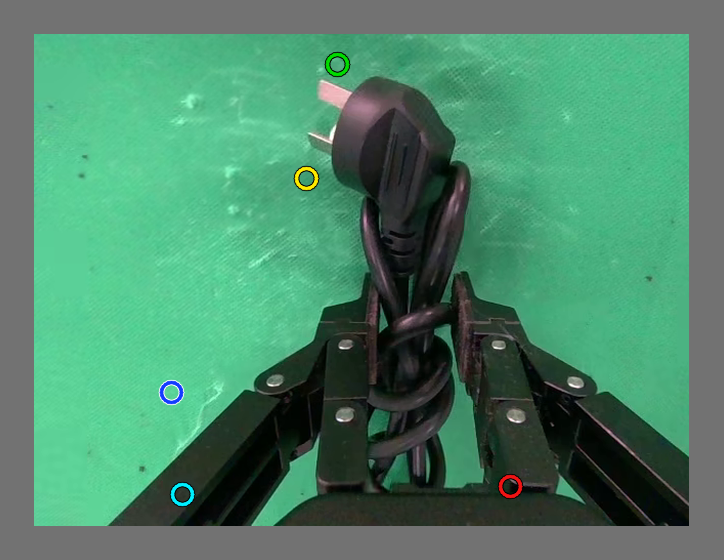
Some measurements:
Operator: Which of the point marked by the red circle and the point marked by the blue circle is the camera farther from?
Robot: point marked by the blue circle
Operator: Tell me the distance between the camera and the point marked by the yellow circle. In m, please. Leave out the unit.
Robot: 0.163
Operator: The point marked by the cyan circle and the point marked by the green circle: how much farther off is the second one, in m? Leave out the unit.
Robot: 0.071
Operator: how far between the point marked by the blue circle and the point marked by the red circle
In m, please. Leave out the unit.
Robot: 0.155
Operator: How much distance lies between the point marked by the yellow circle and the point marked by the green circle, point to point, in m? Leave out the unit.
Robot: 0.040
